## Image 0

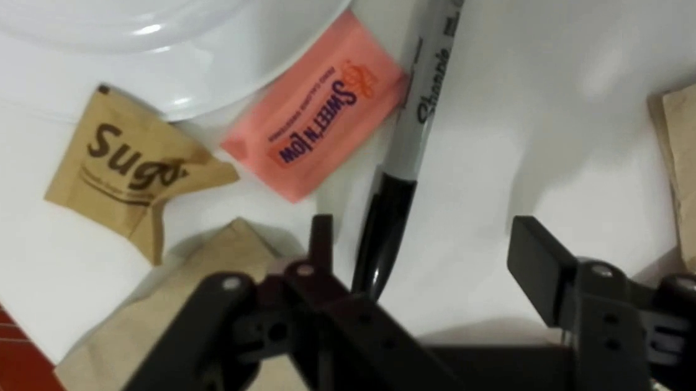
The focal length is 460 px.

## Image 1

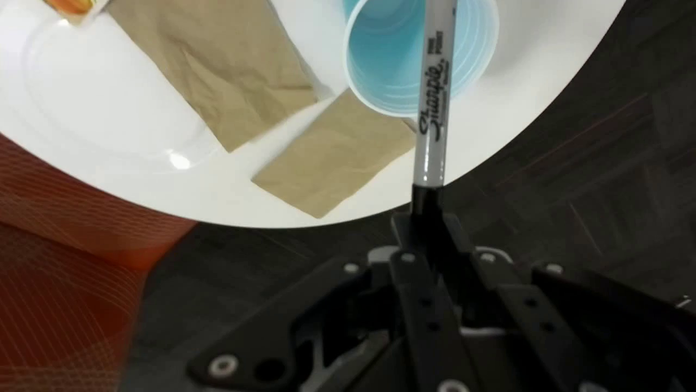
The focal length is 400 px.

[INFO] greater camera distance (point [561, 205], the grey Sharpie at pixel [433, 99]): Point [561, 205]
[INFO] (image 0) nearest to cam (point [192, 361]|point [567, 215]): Point [192, 361]
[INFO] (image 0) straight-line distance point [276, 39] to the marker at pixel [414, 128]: 53 millimeters
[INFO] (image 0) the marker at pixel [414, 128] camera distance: 150 millimeters
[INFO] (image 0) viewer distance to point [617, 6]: 152 millimeters
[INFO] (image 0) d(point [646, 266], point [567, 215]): 43 millimeters
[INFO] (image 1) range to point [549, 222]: 1972 millimeters
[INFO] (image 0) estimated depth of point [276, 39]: 143 millimeters
